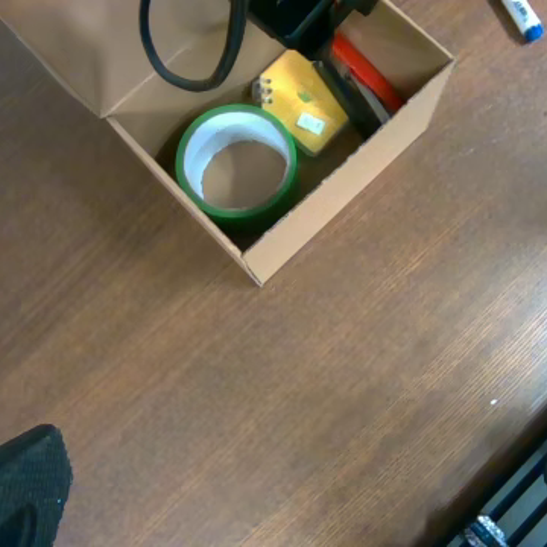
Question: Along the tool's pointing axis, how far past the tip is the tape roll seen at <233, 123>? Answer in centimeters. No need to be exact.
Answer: approximately 33 centimeters

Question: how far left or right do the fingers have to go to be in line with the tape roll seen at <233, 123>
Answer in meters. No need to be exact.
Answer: 0.06 meters left

